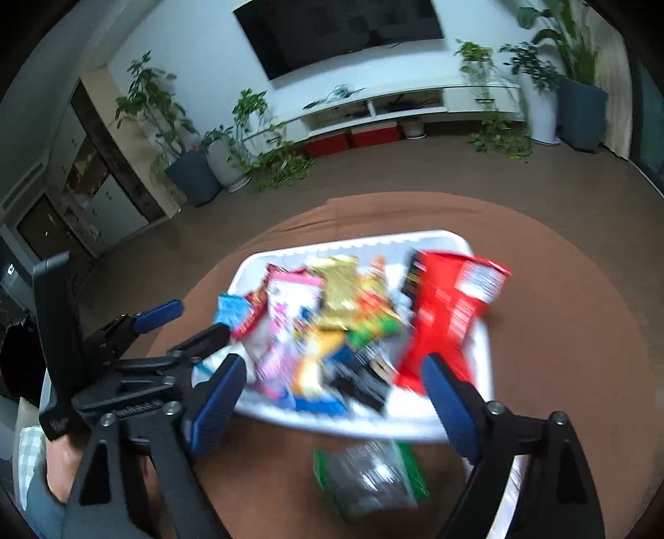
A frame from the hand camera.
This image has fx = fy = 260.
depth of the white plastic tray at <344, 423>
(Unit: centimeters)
17.1
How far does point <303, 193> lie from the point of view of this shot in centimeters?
161.6
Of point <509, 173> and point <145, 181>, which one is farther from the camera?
point <145, 181>
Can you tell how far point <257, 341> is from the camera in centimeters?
22.3
